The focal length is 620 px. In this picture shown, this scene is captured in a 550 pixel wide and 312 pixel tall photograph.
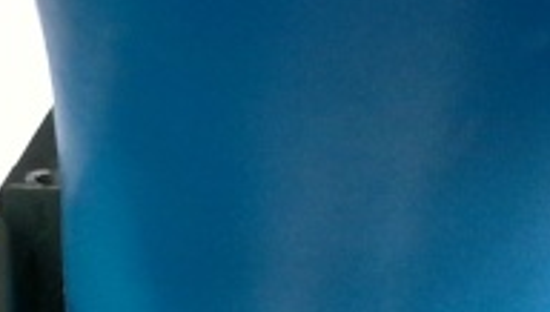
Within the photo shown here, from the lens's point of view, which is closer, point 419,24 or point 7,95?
point 419,24

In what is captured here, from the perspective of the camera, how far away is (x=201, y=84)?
4.5cm

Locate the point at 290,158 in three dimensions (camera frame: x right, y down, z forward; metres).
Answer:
(0.001, 0.000, 0.048)

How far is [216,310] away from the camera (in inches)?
2.34

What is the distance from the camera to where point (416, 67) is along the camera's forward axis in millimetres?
43

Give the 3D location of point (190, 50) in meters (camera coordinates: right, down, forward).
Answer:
(-0.006, -0.008, 0.044)

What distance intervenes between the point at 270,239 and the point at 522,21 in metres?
0.03

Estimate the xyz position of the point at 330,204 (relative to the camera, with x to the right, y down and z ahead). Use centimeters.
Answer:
(0.4, 0.4, 5.1)

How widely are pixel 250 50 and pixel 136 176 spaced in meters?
0.02

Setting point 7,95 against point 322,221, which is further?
point 7,95

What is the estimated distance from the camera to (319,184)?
0.163 ft

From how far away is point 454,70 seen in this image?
44 mm

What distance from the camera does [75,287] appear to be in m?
0.07

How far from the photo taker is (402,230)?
5.3 centimetres

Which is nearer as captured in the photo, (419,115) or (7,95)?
(419,115)

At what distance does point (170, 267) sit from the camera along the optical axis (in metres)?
0.06

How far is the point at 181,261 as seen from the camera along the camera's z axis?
2.25 inches

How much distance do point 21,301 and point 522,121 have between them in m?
0.06

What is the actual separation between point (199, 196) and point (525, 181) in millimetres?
26
